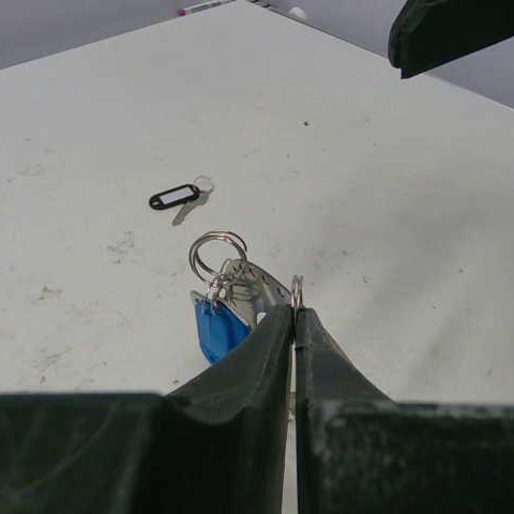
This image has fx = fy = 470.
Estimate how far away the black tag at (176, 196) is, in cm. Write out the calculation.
Actual size ~ 4.7 cm
Opposite edges: (150, 205), (198, 189)
Size in the image = sqrt((198 - 150)**2 + (205 - 189)**2) = 51 px
Depth = focal length * actual size / size in the image = 470 * 4.7 / 51 = 43.3 cm
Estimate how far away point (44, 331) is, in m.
0.325
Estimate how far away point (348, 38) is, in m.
0.807
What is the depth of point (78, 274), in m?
0.363
